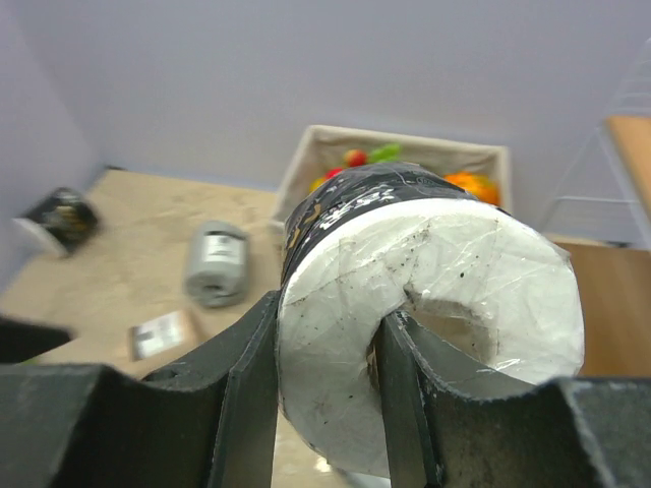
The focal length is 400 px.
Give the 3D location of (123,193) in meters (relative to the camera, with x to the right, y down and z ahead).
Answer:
(-0.479, -0.129, 0.906)

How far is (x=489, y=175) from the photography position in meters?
0.70

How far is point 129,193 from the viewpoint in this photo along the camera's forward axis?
906 mm

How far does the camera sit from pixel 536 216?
0.79m

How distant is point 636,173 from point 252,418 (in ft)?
1.09

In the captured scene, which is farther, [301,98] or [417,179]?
[301,98]

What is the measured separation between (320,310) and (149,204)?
0.88 metres

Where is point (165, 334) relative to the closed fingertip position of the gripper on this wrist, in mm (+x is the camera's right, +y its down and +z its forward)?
(-238, 103, 416)

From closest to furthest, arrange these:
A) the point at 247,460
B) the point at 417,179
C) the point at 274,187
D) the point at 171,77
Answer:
1. the point at 247,460
2. the point at 417,179
3. the point at 171,77
4. the point at 274,187

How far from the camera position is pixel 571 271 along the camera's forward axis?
11.7 cm

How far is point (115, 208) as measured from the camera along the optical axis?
87.6cm

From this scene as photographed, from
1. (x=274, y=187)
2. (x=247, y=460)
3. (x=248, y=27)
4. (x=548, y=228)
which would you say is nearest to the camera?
(x=247, y=460)

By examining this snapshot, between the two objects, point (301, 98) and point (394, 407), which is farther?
point (301, 98)

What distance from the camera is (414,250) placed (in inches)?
4.28

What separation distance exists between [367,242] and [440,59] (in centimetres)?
59.9

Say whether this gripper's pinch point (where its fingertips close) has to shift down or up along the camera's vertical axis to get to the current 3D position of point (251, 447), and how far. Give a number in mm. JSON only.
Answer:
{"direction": "down", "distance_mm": 24}

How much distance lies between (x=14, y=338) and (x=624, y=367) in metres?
0.57

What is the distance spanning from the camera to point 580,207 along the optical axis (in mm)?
748

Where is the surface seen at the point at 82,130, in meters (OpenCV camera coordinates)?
(-0.574, -0.274, 0.906)

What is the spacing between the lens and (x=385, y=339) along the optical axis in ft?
0.37

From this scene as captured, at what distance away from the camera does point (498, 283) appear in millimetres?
115

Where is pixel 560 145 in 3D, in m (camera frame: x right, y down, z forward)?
(0.382, -0.175, 0.666)

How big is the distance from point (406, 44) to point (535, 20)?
0.581 feet

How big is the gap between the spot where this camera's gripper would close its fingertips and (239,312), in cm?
58.8

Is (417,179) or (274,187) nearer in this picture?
(417,179)

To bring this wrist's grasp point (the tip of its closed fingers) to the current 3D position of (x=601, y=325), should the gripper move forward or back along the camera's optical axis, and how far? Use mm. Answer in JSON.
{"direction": "forward", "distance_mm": 249}

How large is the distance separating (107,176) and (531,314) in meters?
1.04
